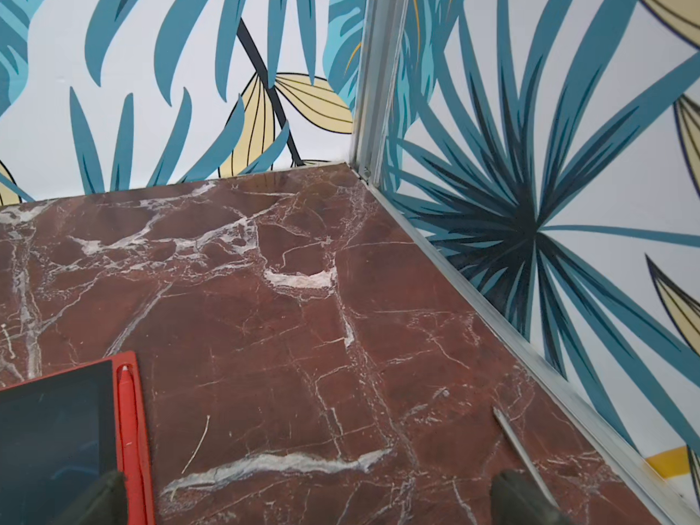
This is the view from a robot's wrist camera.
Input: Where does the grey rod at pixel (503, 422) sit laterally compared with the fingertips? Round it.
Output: Roughly 12 centimeters to the right.
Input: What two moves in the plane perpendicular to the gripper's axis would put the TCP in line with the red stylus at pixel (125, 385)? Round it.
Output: Move 12 centimeters to the left and 8 centimeters down.
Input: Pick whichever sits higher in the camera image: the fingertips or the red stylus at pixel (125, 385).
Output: The red stylus at pixel (125, 385) is higher in the camera image.
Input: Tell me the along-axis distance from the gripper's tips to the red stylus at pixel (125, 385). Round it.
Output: That'd be 12 centimeters.
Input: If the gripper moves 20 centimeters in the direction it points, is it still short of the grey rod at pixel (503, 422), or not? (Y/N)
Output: N
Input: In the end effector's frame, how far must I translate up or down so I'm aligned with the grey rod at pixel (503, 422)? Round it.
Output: For the arm to point straight at the grey rod at pixel (503, 422), its up/down shift in the tool frame is 9 centimeters down.
